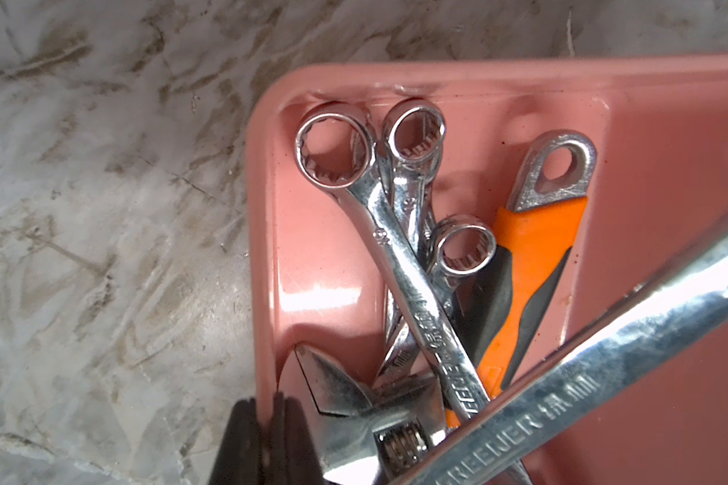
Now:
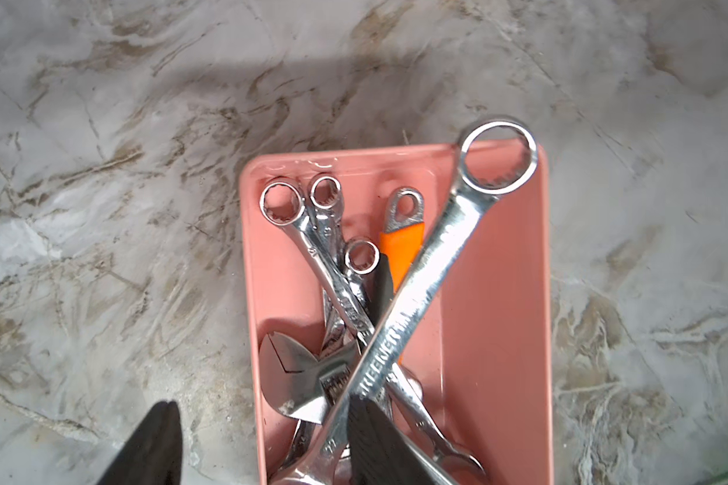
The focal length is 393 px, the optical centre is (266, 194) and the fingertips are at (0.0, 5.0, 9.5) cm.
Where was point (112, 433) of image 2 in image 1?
[72, 452]
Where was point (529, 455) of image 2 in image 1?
out of view
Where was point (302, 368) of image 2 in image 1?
[346, 412]
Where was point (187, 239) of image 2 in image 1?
[171, 199]
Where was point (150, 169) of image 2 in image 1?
[104, 77]
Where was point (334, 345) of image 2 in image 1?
[396, 372]
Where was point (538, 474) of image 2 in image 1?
out of view
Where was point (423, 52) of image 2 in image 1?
out of view
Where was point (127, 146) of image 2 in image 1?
[61, 31]
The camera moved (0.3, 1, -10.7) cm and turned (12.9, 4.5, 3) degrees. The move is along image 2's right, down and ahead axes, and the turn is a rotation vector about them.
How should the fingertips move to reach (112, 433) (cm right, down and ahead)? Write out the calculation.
In image 1: (72, 452)
Lens distortion: small
With the camera's turn undone = (72, 452) rotated by (-12.9, -4.5, -3) degrees = (4, 637)
Parallax in y = 637 − 433 = 204 px
Pixels from centre = 637 − 194 = 443 px
Depth = (focal length × move down − pixels from centre × move ahead) / parallax = (393 × 1 − 443 × (-10.7)) / 204 = (393 − (-4740.1)) / 204 = 5133.1 / 204 = 25.2 cm
Right of the camera ≈ -9.9 cm
Down from the camera ≈ 14.4 cm
Offset = (right, down, depth) − fingertips = (-9.9, 14.4, 25.2) − (0.0, 5.0, 9.5) = (-9.9, 9.4, 15.7) cm
Is that point where the fingertips would close? no
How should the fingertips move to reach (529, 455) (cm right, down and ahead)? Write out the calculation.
In image 1: out of view, so can't triangulate
Depth ≈ 21.4 cm
Right of the camera ≈ 14.4 cm
Down from the camera ≈ 13.3 cm
Offset = (right, down, depth) − fingertips = (14.4, 13.3, 21.4) − (0.0, 5.0, 9.5) = (14.4, 8.3, 11.9) cm
Is that point where the fingertips would close? no
